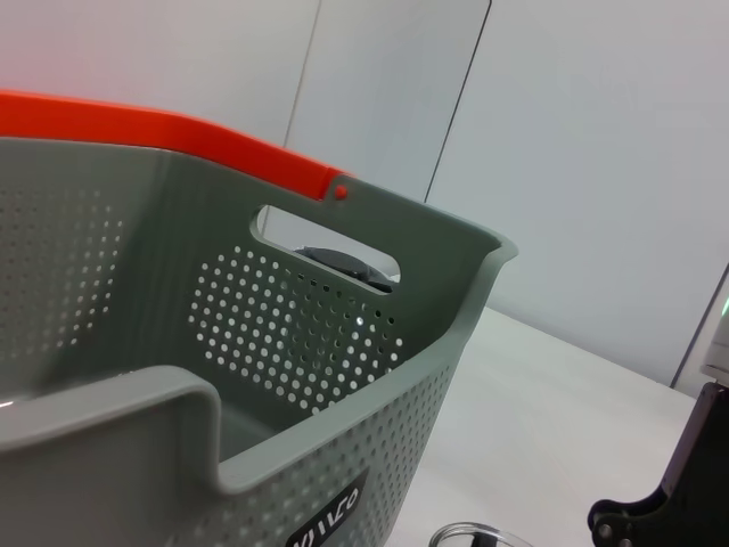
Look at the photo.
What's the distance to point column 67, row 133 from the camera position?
39.8 cm
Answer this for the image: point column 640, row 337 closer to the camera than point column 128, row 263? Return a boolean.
False
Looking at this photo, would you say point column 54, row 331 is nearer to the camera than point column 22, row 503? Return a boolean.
False
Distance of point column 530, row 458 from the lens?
57.0 cm
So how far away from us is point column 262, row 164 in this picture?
45.8 cm
